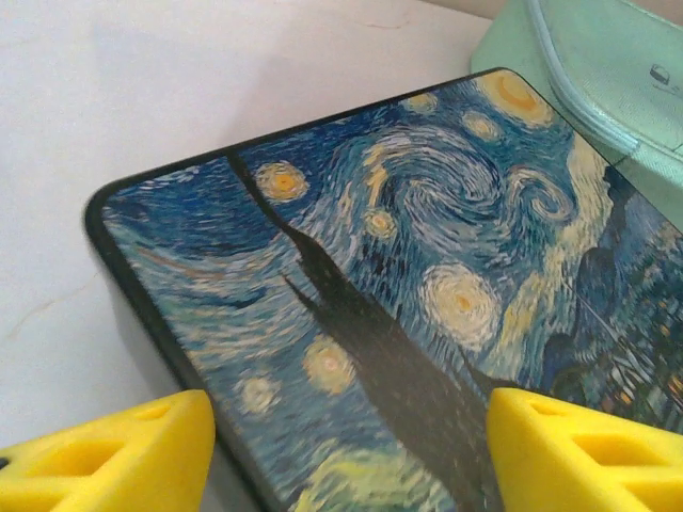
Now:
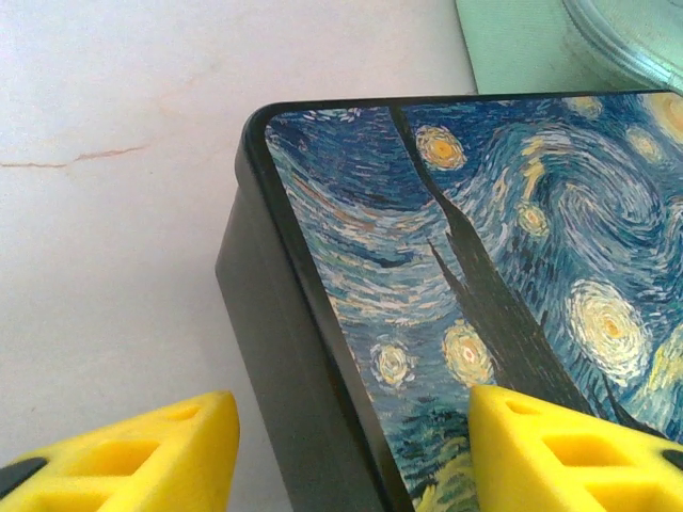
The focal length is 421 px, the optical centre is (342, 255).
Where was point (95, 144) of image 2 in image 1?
hidden
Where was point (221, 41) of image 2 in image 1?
hidden
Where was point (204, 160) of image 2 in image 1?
hidden
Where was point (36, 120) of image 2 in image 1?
hidden
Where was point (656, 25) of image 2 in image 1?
[658, 110]
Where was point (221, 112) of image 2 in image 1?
hidden
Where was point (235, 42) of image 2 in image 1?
hidden
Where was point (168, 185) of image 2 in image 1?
hidden
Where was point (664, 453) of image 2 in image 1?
on the gripper
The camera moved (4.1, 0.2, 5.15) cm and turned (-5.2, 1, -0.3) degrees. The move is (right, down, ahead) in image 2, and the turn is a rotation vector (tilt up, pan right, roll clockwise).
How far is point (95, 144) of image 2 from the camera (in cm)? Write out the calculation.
Match in image 1: hidden, so can't triangulate
Depth ≈ 17.6 cm
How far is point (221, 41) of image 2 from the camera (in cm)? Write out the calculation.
Match in image 1: hidden, so can't triangulate
Depth ≈ 22.8 cm
